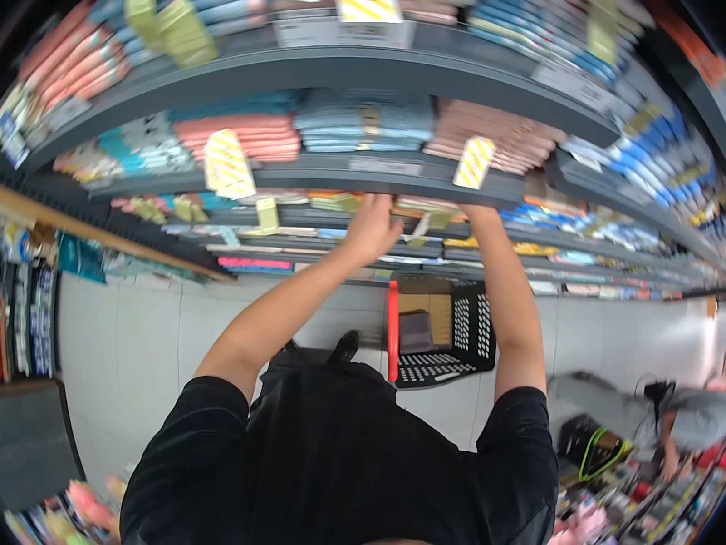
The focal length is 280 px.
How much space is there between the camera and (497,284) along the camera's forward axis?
409 mm

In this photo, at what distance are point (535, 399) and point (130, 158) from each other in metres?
0.719

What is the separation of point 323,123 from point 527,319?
0.386 m

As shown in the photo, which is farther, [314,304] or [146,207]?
[146,207]

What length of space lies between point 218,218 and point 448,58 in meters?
0.600

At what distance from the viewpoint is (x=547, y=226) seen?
559 mm

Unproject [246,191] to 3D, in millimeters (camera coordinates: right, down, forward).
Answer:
(-167, -118, 366)

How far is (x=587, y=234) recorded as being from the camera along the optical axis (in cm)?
58.7

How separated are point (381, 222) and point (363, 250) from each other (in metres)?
0.055

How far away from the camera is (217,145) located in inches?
12.01

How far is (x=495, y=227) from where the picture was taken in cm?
41.4

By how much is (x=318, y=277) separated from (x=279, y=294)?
0.061m

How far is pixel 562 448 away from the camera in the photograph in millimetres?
1638

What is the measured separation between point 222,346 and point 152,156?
32.7 cm

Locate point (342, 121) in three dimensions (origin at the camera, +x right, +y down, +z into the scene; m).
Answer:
(-0.025, -0.189, 0.312)

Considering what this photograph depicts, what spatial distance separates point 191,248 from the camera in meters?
0.958

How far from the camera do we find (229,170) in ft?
1.100

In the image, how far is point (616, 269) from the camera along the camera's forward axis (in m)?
0.941

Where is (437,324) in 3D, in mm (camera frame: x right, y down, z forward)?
(417, 288, 1504)
